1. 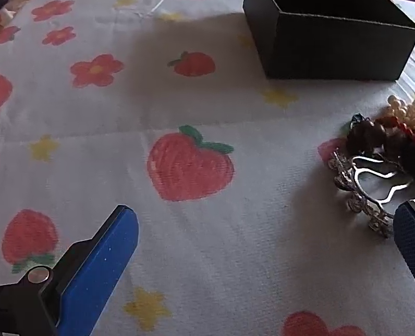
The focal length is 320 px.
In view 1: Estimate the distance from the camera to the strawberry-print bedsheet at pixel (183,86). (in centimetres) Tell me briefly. 22.6 cm, roughly.
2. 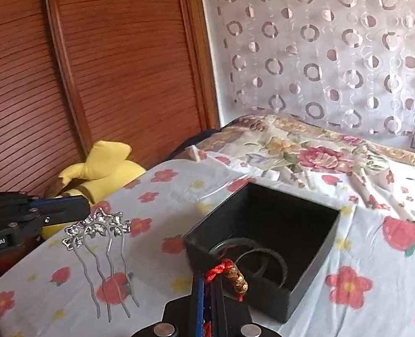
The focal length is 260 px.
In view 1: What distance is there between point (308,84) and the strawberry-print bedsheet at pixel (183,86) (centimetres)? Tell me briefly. They're about 9.7 cm apart.
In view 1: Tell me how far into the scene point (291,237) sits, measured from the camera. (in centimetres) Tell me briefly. 15.5 cm from the camera.
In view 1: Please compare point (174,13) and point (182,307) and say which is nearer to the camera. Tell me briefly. Going with point (182,307).
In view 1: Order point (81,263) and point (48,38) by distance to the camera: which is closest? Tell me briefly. It's point (81,263).
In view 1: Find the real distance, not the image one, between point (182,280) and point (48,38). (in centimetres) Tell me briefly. That's roughly 25.7 cm.
